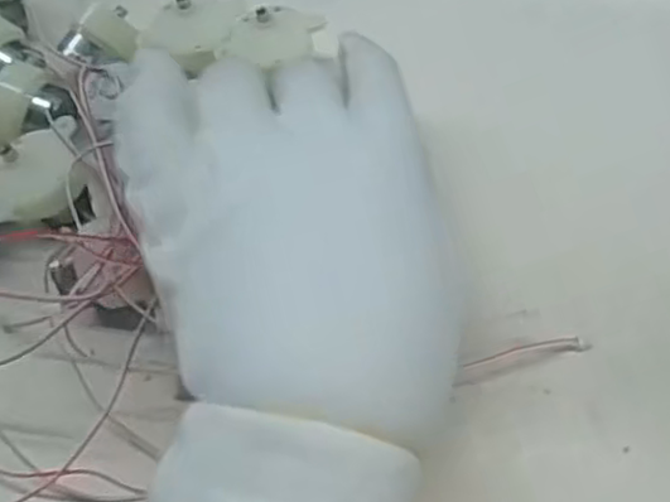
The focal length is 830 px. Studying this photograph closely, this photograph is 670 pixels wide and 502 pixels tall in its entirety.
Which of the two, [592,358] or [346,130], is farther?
[592,358]

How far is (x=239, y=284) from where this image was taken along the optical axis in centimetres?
21.5

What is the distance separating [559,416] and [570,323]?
1.27 inches

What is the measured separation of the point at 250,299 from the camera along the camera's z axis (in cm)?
21.3

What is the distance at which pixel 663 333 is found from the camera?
277 millimetres

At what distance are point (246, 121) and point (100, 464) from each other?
12.3 centimetres

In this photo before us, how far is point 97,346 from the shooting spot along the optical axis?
0.998 feet

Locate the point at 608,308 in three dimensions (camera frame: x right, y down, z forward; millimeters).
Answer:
(94, 20, 282)

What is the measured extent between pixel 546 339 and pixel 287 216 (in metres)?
0.109

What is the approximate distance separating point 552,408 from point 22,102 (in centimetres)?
22.4

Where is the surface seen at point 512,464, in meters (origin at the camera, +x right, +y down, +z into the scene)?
(0.056, 0.066, 0.263)

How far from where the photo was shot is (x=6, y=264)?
0.326m

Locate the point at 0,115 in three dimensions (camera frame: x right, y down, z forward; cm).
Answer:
(-12.8, -5.3, 32.3)

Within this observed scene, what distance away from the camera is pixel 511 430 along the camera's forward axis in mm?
266

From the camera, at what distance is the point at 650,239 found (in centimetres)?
29.0

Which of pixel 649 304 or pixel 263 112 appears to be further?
pixel 649 304

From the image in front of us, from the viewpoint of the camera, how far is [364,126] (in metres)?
0.253

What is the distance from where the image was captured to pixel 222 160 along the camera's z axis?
0.228 m

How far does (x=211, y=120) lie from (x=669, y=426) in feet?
0.566

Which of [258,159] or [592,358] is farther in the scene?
[592,358]

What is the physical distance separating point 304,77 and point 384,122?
0.102ft
